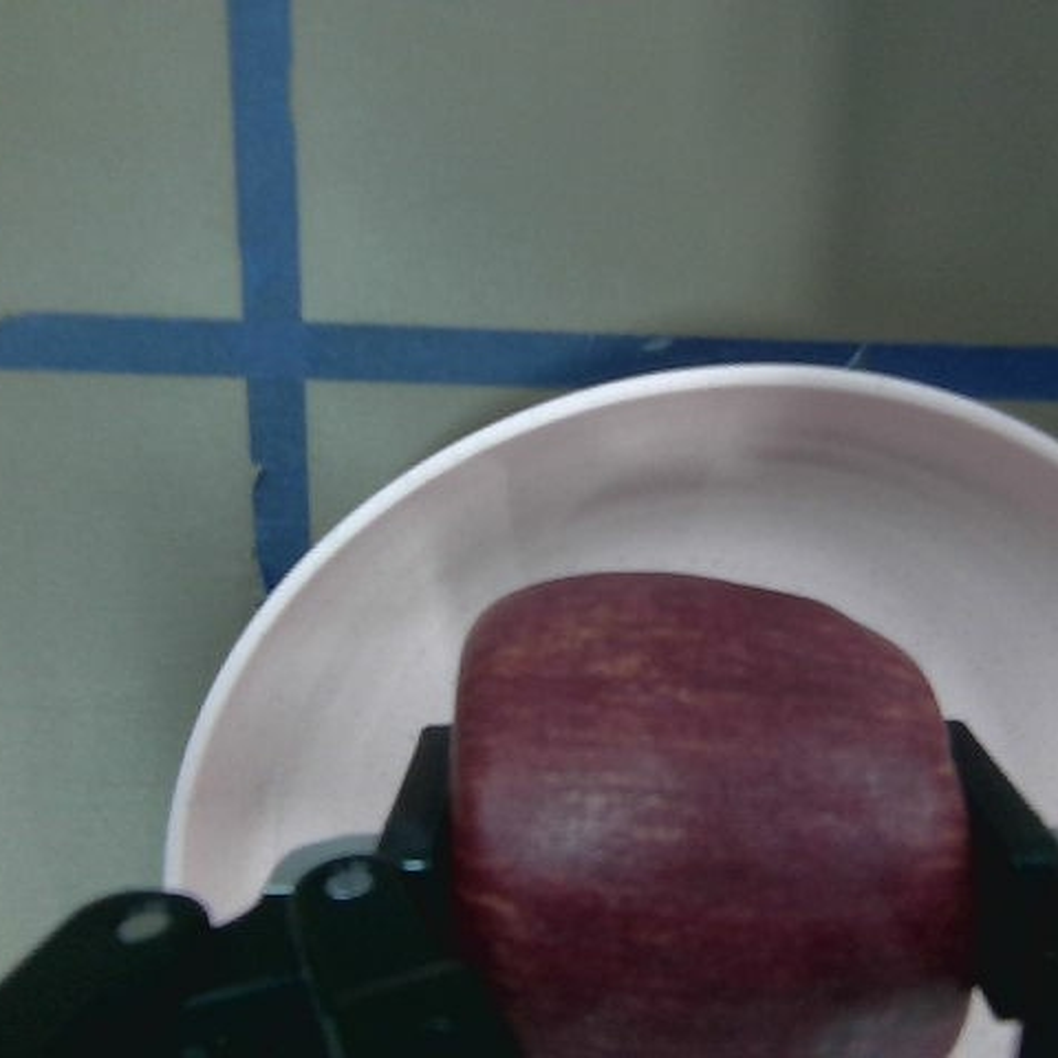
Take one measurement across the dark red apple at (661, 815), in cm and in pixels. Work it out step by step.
Actual size ≈ 6.1 cm
Opposite edges: (455, 815), (964, 815)
Size in the image = 964 − 455 = 509 px
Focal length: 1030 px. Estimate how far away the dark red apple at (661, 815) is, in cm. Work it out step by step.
Distance = focal length × actual size / size in the image = 1030 × 6.1 / 509 = 12.3 cm
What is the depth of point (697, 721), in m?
0.124
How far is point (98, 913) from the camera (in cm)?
9.9
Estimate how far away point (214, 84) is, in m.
0.165
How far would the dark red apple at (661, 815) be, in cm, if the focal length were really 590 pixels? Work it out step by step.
Distance = focal length × actual size / size in the image = 590 × 6.1 / 509 = 7.1 cm
